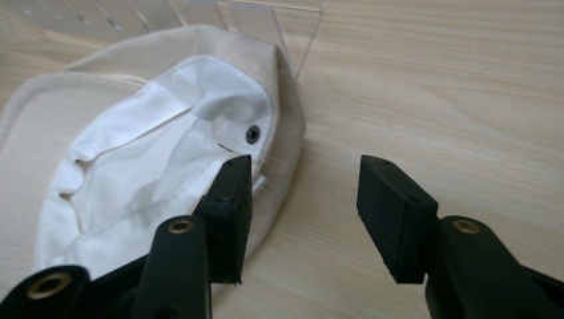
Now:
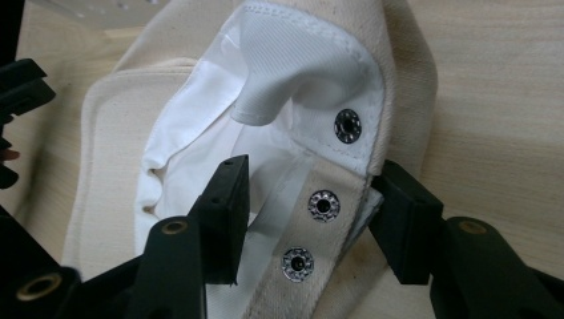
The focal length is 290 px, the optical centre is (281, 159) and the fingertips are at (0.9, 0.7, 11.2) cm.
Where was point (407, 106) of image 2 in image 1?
[288, 137]
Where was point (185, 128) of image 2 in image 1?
[121, 131]
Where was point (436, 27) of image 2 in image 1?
[312, 100]
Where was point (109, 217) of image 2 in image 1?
[10, 201]
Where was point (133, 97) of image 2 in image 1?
[77, 96]
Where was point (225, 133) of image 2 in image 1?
[158, 140]
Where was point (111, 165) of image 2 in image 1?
[27, 152]
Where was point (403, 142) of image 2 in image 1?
[281, 159]
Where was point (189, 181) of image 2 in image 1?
[118, 174]
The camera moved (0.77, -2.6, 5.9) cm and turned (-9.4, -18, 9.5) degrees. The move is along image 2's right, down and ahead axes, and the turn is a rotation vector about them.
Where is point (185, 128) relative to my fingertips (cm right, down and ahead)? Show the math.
Match in image 1: (121, 131)
Lens distortion: small
With the camera's turn undone = (121, 131) rotated by (9.4, 18, -9.5) degrees = (217, 105)
Disparity in x = 217 - 185 = 32 px
Pixels from centre = 217 - 281 = -64 px
Depth = (focal length * move right - pixels from centre * move ahead) / disparity = (290 * 0.77 - (-64) * 5.9) / 32 = (223.3 - (-377.6)) / 32 = 600.9 / 32 = 18.8 cm
Right of the camera = (x - centre x) * depth / focal length = (185 - 281) * 18.8 / 290 = -6.2 cm
Down from the camera = (y - centre y) * depth / focal length = (128 - 159) * 18.8 / 290 = -2.0 cm
Offset = (right, down, depth) - fingertips = (-6.2, -2.0, 18.8) - (0.9, 0.7, 11.2) = (-7.1, -2.7, 7.6) cm
Would the fingertips close on that exact spot? no
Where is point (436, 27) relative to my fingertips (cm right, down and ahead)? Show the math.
Match in image 1: (312, 100)
Lens distortion: small
With the camera's turn undone = (312, 100) rotated by (9.4, 18, -9.5) degrees = (398, 27)
Disparity in x = 398 - 436 = -38 px
Pixels from centre = 398 - 281 = 117 px
Depth = (focal length * move right - pixels from centre * move ahead) / disparity = (290 * 0.77 - 117 * 5.9) / (-38) = (223.3 - 690.3) / (-38) = -467 / (-38) = 12.3 cm
Right of the camera ~ 6.7 cm
Down from the camera ~ -5.7 cm
Offset = (right, down, depth) - fingertips = (6.7, -5.7, 12.3) - (0.9, 0.7, 11.2) = (5.8, -6.4, 1.1) cm
Would the fingertips close on that exact spot? no
